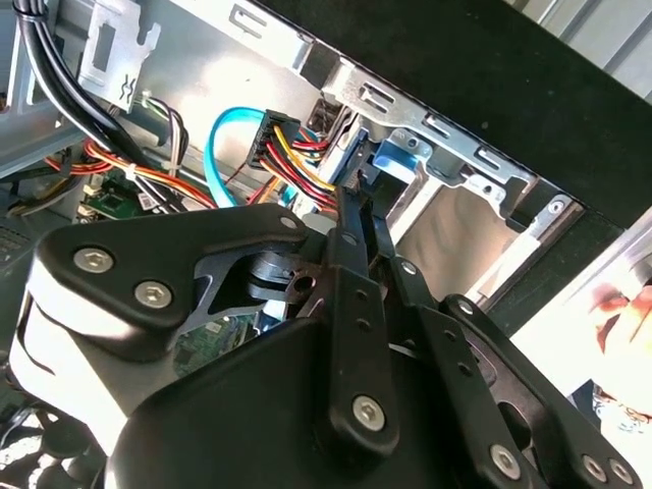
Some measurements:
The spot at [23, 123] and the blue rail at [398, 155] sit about 0.20 m from each other.
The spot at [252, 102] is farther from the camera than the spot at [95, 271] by 0.23 m.
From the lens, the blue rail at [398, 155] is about 0.15 m away.
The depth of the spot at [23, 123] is 0.21 m.
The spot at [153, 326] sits 0.07 m from the camera.
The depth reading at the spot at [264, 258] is 0.11 m.
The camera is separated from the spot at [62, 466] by 0.32 m.
